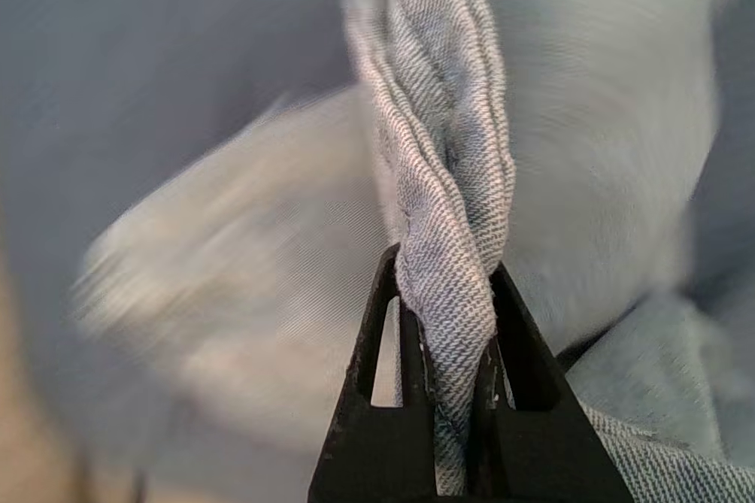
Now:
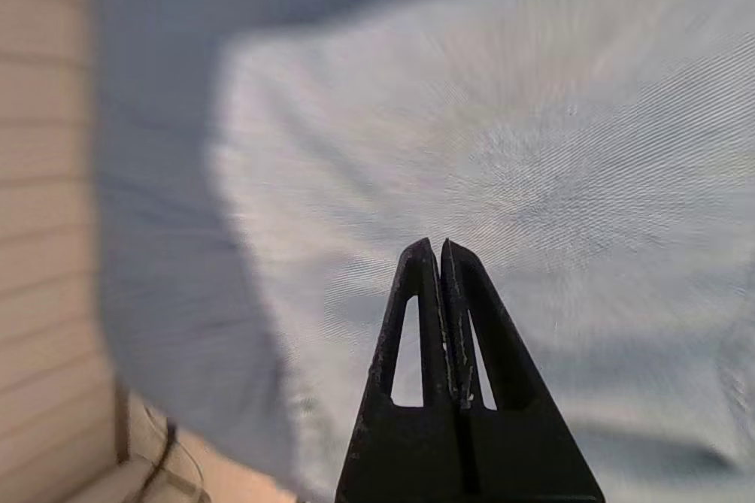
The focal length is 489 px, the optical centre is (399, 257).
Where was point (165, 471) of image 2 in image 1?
out of view
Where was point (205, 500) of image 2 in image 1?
out of view
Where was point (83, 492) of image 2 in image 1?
out of view
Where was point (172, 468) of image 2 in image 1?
out of view
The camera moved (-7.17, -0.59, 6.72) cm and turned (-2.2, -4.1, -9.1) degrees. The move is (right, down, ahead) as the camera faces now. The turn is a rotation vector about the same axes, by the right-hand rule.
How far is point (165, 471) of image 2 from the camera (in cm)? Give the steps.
Same point in image 1: out of view, so can't triangulate
Depth by eye ≈ 153.6 cm
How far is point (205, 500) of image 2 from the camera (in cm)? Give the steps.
Same point in image 1: out of view, so can't triangulate
Depth by eye ≈ 148.5 cm
